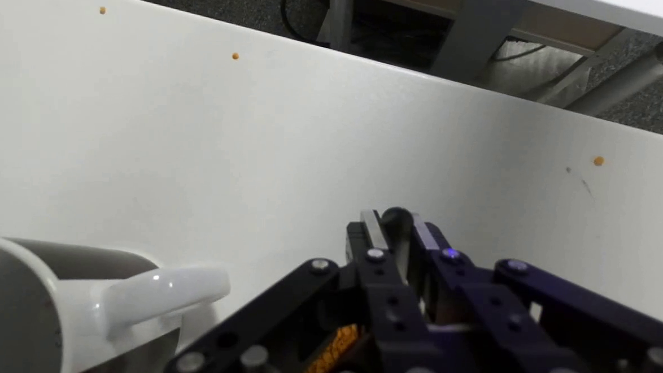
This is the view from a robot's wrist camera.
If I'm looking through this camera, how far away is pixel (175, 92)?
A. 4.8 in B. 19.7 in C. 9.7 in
C. 9.7 in
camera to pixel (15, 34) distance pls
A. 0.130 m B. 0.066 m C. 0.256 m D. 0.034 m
C. 0.256 m
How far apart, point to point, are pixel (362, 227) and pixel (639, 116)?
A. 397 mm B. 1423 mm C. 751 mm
B. 1423 mm
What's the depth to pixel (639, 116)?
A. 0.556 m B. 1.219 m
B. 1.219 m
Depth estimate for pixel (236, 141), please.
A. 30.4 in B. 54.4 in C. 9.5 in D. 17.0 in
C. 9.5 in
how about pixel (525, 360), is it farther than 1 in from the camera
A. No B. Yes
B. Yes
